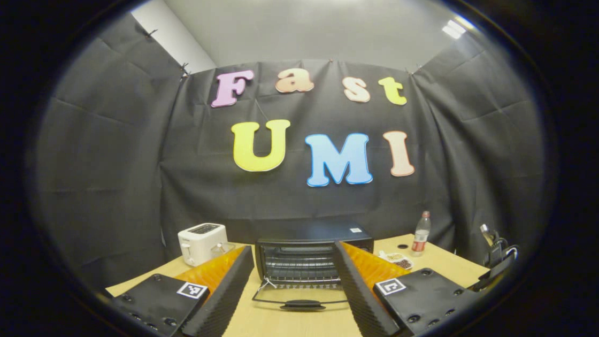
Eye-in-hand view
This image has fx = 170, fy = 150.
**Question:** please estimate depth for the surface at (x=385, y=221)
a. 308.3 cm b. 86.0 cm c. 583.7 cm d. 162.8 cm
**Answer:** b

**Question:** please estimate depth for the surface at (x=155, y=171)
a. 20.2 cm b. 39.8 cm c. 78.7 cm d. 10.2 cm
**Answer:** c

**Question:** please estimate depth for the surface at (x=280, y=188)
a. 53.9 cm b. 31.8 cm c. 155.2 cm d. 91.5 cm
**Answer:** d

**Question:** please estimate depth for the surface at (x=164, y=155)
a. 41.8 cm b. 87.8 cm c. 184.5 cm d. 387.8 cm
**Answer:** b

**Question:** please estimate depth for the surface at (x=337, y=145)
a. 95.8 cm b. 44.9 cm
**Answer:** a

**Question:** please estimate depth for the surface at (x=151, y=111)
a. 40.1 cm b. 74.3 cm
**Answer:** b

